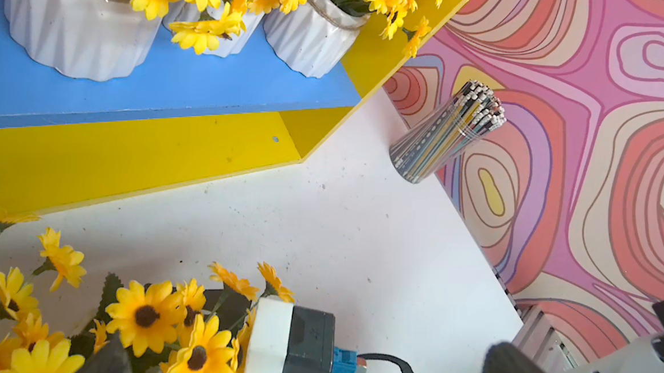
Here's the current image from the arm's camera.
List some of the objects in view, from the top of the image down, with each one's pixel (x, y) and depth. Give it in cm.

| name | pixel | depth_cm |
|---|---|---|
| pencil holder with pencils | [475, 111] | 59.5 |
| yellow artificial sunflower | [66, 261] | 22.7 |

